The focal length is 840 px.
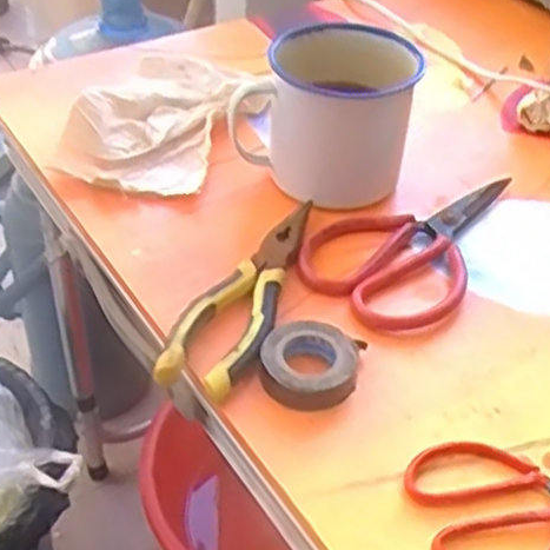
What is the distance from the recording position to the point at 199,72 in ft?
2.315

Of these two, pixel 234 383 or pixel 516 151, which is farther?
pixel 516 151

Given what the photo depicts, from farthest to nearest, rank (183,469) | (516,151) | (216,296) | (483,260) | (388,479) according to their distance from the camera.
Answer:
(183,469), (516,151), (483,260), (216,296), (388,479)

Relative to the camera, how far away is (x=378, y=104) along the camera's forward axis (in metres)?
0.562

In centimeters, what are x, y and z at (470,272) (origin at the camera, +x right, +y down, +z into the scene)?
(12.9, -0.1, 55.3)

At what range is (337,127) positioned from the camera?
0.564 metres

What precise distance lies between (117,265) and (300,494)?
210mm

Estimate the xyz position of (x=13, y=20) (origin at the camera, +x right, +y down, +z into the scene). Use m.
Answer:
(-0.589, -0.572, 1.914)

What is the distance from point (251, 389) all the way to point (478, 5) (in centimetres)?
57.5

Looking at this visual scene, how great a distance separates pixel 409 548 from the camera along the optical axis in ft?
1.325

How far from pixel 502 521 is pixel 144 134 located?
0.380 meters

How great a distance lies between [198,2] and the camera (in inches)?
54.30

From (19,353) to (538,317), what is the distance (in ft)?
2.965

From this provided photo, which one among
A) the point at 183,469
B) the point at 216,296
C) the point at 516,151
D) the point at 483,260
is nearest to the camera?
the point at 216,296

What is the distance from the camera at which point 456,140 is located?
2.257 feet

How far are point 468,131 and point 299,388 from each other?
331 millimetres

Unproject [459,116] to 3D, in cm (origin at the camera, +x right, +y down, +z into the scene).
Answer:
(15.5, -13.3, 71.0)

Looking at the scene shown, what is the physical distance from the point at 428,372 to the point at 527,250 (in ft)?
0.466

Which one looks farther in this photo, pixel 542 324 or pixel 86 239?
pixel 86 239

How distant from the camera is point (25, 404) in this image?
86.0 cm

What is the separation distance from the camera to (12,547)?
735mm

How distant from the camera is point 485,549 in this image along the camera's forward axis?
0.401 m

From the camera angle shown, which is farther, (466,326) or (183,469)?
(183,469)
